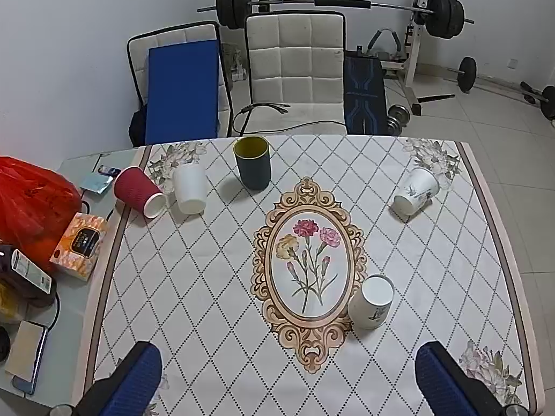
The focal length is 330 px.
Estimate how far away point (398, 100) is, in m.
2.130
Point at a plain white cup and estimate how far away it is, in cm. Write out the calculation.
Position in the image: (189, 189)
Opposite edges: (172, 190), (207, 188)
Size in the image = sqrt((207 - 172)^2 + (190 - 188)^2) = 35 px
Actual size: about 7.9 cm
Distance from the camera = focal length * actual size / size in the image = 330 * 7.9 / 35 = 74.5 cm
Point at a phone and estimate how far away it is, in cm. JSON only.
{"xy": [39, 363], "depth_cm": 54.5}
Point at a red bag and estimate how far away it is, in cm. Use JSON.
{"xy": [19, 201], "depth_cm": 56.5}
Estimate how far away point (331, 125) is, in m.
1.330
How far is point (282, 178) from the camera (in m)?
0.765
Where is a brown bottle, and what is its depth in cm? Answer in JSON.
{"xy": [21, 276], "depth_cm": 52.2}
